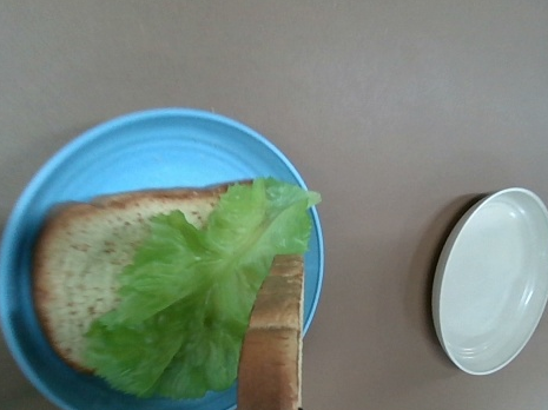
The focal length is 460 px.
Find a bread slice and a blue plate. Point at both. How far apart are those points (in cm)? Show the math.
Bread slice: pixel (269, 387), depth ≈ 13.6 cm
Blue plate: pixel (157, 147), depth ≈ 26.9 cm
Gap in the image plane ≈ 12.9 cm
Depth gap = 26.9 - 13.6 = 13.3 cm
Total distance = √(gap in the image plane² + depth gap²) = √(12.9² + 13.3²) = 18.5 cm
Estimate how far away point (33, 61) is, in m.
0.235
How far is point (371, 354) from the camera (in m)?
0.420
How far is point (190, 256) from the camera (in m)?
0.268
